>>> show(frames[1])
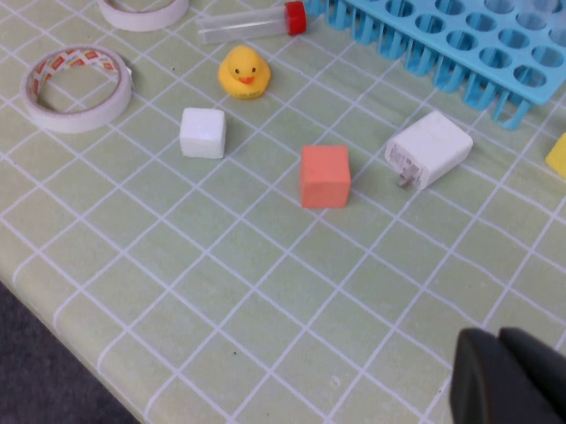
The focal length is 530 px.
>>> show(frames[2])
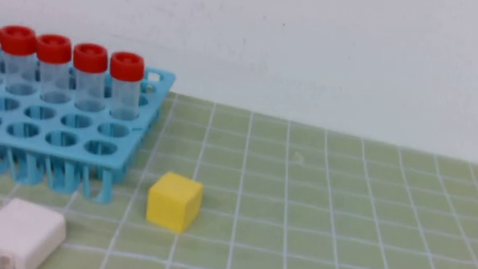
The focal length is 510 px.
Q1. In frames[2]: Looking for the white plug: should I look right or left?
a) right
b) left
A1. b

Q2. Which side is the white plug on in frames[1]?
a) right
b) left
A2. a

